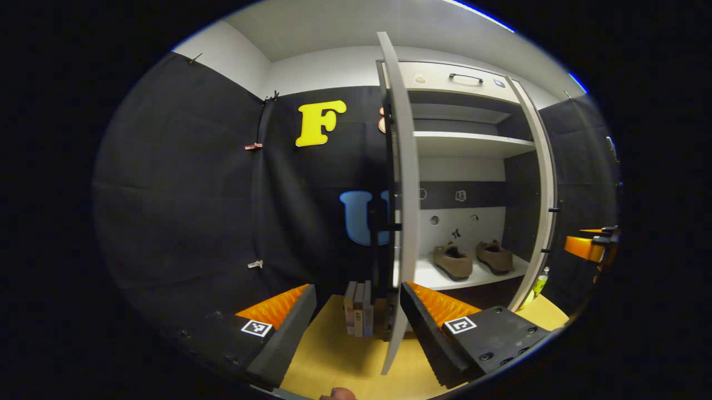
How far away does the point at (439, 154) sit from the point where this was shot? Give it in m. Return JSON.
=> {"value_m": 0.588}
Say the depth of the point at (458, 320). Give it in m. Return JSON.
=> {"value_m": 0.063}
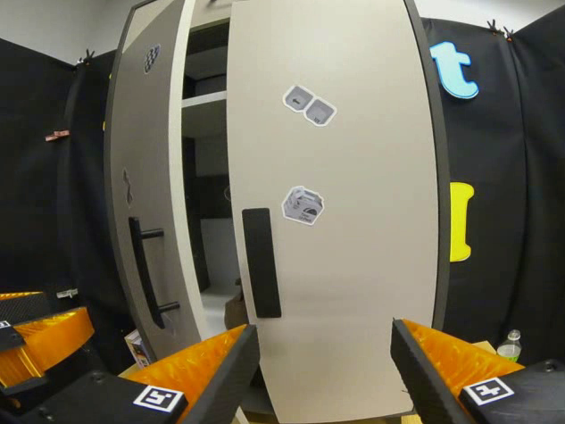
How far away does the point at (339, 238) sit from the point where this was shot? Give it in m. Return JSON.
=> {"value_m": 0.336}
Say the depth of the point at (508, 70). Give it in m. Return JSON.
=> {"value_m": 0.764}
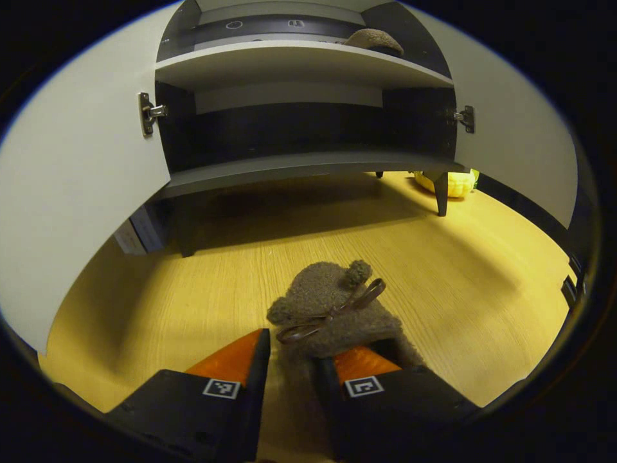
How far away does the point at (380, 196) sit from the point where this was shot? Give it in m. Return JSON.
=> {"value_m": 0.447}
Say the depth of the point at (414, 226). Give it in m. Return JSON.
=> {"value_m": 0.336}
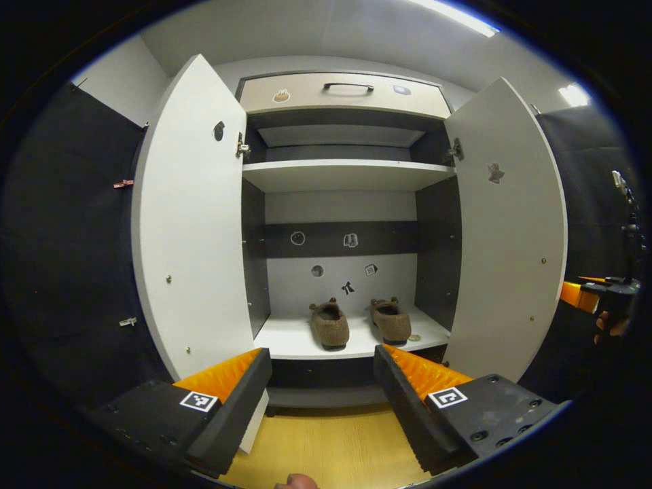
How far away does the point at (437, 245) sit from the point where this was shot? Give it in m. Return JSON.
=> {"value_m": 0.540}
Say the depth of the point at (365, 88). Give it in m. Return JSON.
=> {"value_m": 0.395}
